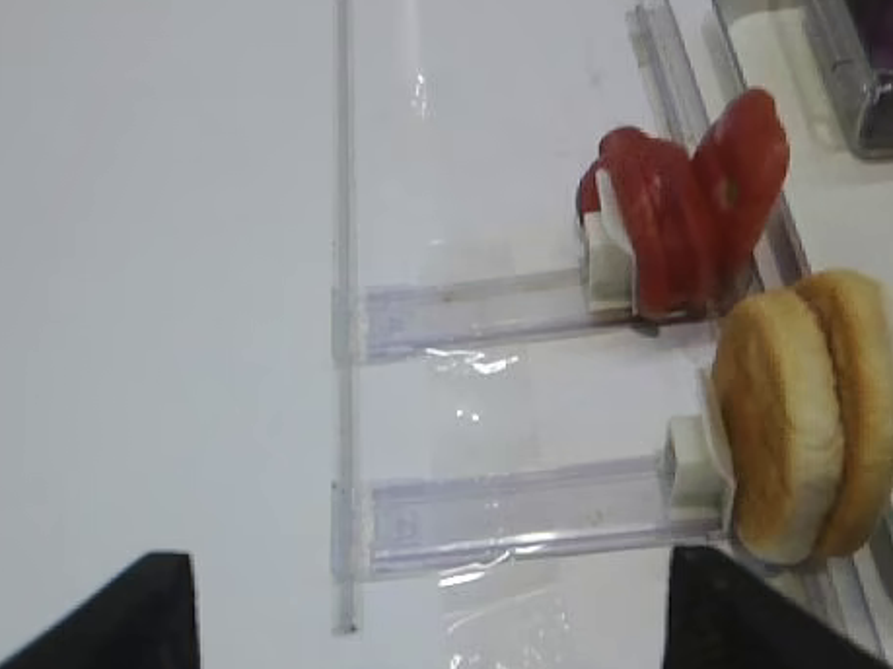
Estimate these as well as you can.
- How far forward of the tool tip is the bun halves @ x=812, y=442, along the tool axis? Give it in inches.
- 6.2in.
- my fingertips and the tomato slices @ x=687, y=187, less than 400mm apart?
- Yes.
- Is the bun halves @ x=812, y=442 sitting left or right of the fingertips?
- Right.
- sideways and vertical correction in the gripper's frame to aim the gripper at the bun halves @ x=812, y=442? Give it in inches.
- Right 4.6in / down 1.8in.
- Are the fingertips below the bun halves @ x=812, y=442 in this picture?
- Yes.
